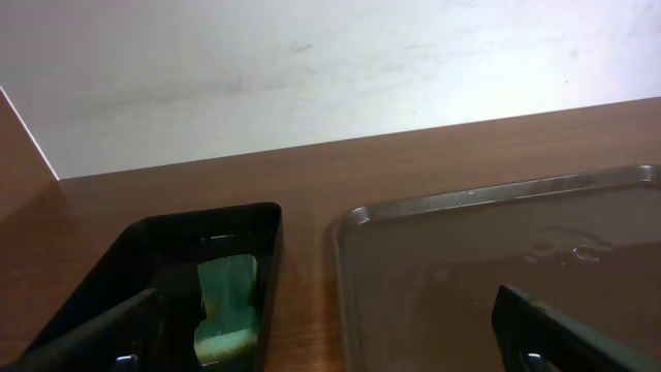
> Give the 3D distance separating the surface at <539, 98> and the surface at <636, 69>.
Straight line: 16.0 centimeters.
> how far away is the surface at <188, 165> from the surface at <266, 256>
34.0 centimeters or so.
> please estimate depth for the surface at <266, 256>
About 37.0 centimeters.
> I need to know which is nearer the camera, the surface at <539, 98> or the surface at <398, 191>.
Pretty sure it's the surface at <398, 191>.
> Let me know how far beyond the surface at <573, 283> the surface at <636, 69> sits along the viewing direction.
Something like 28.1 centimeters.
> Please report the distance between the lens and the surface at <188, 165>.
That's 62.3 centimeters.
> Where along the depth axis is the surface at <95, 67>, counting from the camera?
Estimated at 54.6 centimeters.
